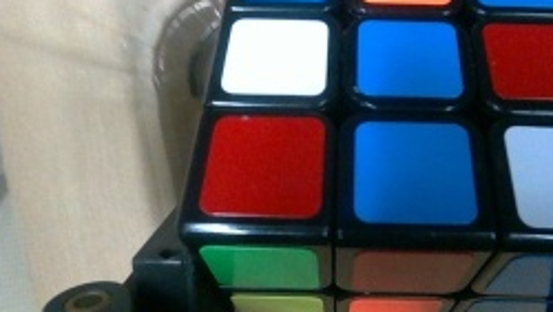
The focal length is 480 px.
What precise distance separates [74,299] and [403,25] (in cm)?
6.6

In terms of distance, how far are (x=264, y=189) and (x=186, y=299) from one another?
2.0 centimetres

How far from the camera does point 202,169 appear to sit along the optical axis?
70 mm

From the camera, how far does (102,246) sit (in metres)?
0.17

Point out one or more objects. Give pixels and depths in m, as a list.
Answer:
- cube [412, 131]: 0.070 m

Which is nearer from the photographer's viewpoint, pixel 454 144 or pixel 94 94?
pixel 454 144

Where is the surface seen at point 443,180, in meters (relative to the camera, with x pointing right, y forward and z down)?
(0.023, 0.065, 0.003)

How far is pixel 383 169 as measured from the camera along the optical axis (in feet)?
0.22

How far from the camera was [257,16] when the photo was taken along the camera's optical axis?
8.4cm

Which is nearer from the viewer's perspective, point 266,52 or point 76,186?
point 266,52

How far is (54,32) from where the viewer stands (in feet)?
0.54

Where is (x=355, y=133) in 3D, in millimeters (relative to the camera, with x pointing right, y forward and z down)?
(12, 71, -3)

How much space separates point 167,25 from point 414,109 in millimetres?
109

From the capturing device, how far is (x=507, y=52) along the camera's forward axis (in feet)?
0.25

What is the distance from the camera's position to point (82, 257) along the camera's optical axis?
170 millimetres

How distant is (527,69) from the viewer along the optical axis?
0.240ft
